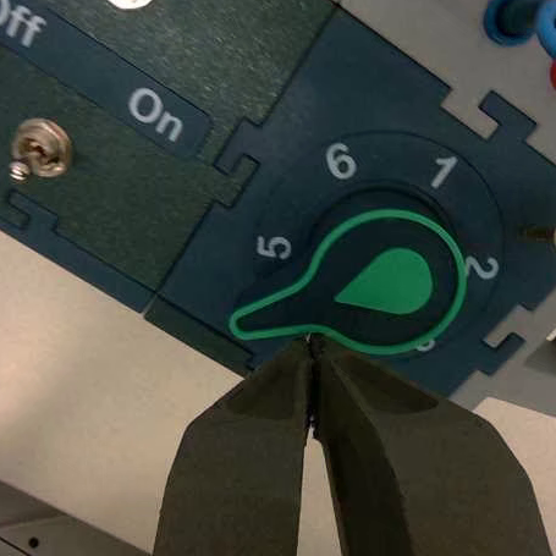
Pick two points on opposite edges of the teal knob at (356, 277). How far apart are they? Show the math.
Actual span ~ 4.9 cm
Edges: (283, 269), (466, 290)
Apparent span = sqrt((466 - 283)**2 + (290 - 269)**2) = 184 px
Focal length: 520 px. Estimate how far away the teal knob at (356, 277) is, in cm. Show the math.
Depth = focal length * actual span / apparent span = 520 * 4.9 / 184 = 13.8 cm
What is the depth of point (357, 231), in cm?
13.2
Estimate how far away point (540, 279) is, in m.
0.15
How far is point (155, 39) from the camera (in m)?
0.14
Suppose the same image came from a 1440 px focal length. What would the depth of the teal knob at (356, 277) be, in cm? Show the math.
Depth = focal length * actual span / apparent span = 1440 * 4.9 / 184 = 38.3 cm
